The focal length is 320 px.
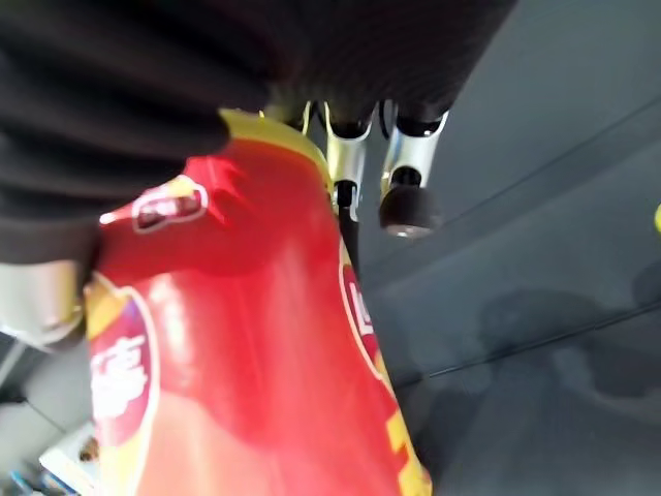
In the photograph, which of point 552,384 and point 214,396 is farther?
point 552,384

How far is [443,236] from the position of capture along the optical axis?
0.461 meters

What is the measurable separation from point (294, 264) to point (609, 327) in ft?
1.800

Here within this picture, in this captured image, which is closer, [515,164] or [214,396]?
[214,396]

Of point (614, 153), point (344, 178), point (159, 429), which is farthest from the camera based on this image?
point (614, 153)

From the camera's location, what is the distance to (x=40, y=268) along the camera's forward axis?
0.216 ft

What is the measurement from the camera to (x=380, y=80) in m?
0.071

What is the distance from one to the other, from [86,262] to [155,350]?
0.087 ft

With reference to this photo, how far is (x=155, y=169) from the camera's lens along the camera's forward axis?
0.200 ft

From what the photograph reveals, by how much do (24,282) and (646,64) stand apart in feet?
1.612

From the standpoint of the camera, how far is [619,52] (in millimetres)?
311

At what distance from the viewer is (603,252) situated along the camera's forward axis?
40.1 centimetres

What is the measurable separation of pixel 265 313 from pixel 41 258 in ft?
0.149

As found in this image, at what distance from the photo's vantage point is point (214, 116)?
0.201ft

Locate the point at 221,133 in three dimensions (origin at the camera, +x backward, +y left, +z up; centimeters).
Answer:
(-6.3, 1.8, 2.5)

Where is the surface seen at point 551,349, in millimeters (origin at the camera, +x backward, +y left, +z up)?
(-487, -351, -128)

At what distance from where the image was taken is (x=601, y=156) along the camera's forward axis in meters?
0.356

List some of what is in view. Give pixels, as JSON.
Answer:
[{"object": "red can", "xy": [248, 351]}]
